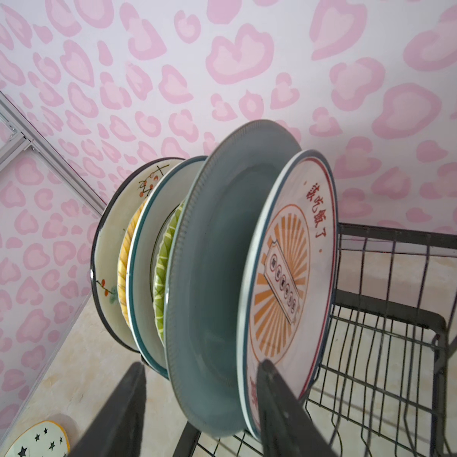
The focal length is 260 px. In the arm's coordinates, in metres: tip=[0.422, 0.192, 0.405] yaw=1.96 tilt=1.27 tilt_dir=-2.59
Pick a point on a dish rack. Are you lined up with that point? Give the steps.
Dish rack: pixel (406, 389)
Going straight down, the gripper lands at: (243, 407)
Gap right in the picture ~ 0.132 m
Gap up in the picture ~ 0.067 m
Picture right, in the arm's axes = (cos(yaw), sin(yaw)) = (cos(1.96), sin(1.96)) = (-0.379, 0.925)
Picture up, in the arm's axes = (-sin(yaw), cos(yaw)) = (-0.925, -0.379)
Move = gap right * picture right + gap up * picture up = 0.132 * (-0.379, 0.925) + 0.067 * (-0.925, -0.379) = (-0.112, 0.097) m
Target = tip + move = (0.422, 0.192) + (-0.112, 0.097) = (0.310, 0.289) m
Distance to move = sqrt((-0.112)**2 + 0.097**2) = 0.148 m
Lined up (within 0.02 m)? 0.148 >= 0.02, so no
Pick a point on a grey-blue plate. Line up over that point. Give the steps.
Grey-blue plate: pixel (244, 165)
Going straight down, the gripper lands at: (243, 407)
Gap right in the picture ~ 0.032 m
Gap up in the picture ~ 0.119 m
Picture right, in the arm's axes = (cos(yaw), sin(yaw)) = (cos(1.96), sin(1.96)) = (-0.379, 0.925)
Picture up, in the arm's axes = (-sin(yaw), cos(yaw)) = (-0.925, -0.379)
Move = gap right * picture right + gap up * picture up = 0.032 * (-0.379, 0.925) + 0.119 * (-0.925, -0.379) = (-0.122, -0.016) m
Target = tip + move = (0.422, 0.192) + (-0.122, -0.016) = (0.300, 0.176) m
Distance to move = sqrt((-0.122)**2 + (-0.016)**2) = 0.123 m
Lined up before the move (within 0.02 m)? 0.123 >= 0.02, so no
